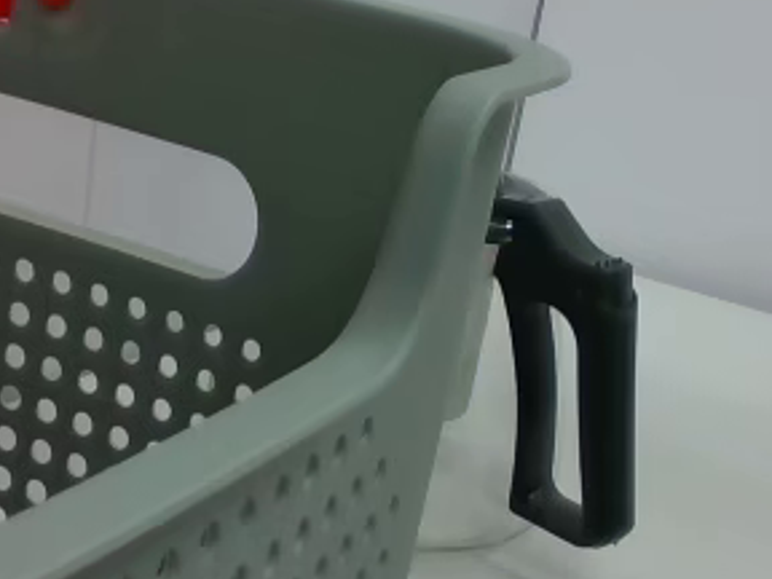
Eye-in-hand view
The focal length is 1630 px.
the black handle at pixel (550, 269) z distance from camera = 0.490 m.
